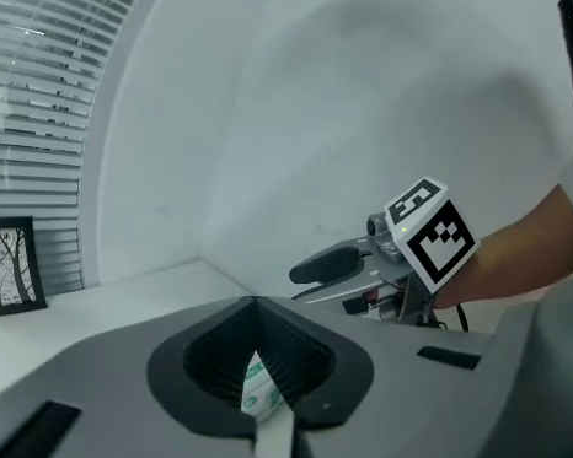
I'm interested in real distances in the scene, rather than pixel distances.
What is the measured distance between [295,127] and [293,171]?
0.099 meters

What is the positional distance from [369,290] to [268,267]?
12.12 inches

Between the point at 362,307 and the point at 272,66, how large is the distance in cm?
52.4

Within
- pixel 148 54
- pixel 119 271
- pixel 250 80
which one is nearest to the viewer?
pixel 148 54

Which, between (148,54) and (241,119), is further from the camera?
(241,119)

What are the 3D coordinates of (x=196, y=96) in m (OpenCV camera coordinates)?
(-0.197, -0.295, 0.319)

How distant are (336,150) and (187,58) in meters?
0.373

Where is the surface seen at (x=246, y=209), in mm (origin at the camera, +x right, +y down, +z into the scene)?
(-101, -49, 460)

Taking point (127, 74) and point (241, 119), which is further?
point (241, 119)

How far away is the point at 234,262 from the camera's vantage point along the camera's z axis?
500 mm

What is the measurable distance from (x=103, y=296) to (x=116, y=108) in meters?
0.362

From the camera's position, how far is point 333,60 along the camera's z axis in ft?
0.997

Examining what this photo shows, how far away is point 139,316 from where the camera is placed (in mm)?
268

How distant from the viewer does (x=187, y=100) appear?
0.307 m

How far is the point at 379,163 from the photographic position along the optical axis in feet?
1.043

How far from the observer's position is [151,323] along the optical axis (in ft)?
0.213

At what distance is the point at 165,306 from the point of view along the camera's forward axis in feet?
1.048

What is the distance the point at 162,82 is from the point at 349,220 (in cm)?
46.1

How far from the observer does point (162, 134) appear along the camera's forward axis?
0.974ft

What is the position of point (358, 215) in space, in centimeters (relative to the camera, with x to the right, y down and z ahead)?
(13.8, -2.4, 34.9)

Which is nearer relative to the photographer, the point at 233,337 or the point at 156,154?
the point at 233,337

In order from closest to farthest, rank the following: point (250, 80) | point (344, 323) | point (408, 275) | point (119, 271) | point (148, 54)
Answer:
point (344, 323) < point (408, 275) < point (148, 54) < point (119, 271) < point (250, 80)

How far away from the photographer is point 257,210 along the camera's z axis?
444mm
